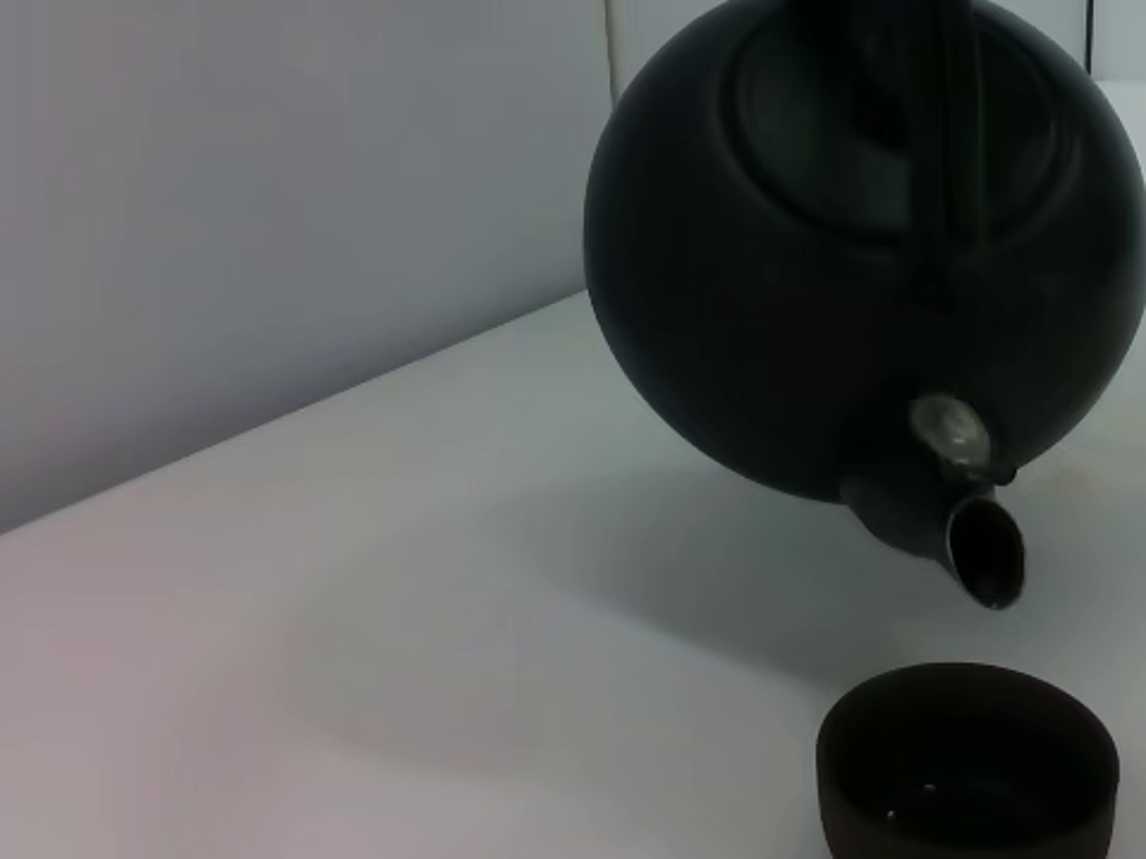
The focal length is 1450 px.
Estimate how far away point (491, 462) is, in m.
0.431
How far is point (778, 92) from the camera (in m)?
0.281
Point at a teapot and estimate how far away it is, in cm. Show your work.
Position in the image: (867, 235)
Opposite edges: (668, 46), (1145, 300)
Span in pixels = √((1145 - 668)² + (300 - 46)²) = 540 px
Actual span ≈ 10.9 cm
Distance = focal length × actual span / span in pixels = 1450 × 10.9 / 540 = 29.3 cm
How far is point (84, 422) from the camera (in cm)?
42.7
